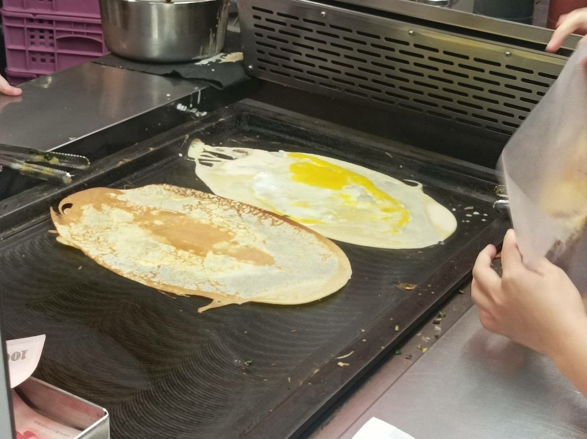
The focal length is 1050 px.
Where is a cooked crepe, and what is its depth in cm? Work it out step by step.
Position in the image: (201, 245)
Opposite edges: (51, 212), (349, 275)
Size in pixels = √((349 - 51)² + (275 - 212)²) = 305 px
Real size ≈ 41.1 cm
Distance from the camera = focal length · real size / size in pixels = 1050 · 41.1 / 305 = 141.5 cm
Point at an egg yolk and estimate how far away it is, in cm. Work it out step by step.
Position in the image: (341, 180)
Opposite edges: (288, 156), (409, 214)
Size in pixels = √((409 - 288)² + (214 - 156)²) = 134 px
Real size ≈ 20.2 cm
Distance from the camera = focal length · real size / size in pixels = 1050 · 20.2 / 134 = 158.3 cm
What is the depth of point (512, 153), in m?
1.189
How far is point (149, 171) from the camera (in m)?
1.583
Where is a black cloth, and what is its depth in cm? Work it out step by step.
Position in the image: (185, 70)
Opposite edges: (93, 60), (247, 77)
Size in pixels = √((247 - 93)² + (77 - 60)²) = 155 px
Real size ≈ 26.2 cm
Distance from the camera = focal length · real size / size in pixels = 1050 · 26.2 / 155 = 177.5 cm
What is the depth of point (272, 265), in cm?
139.1
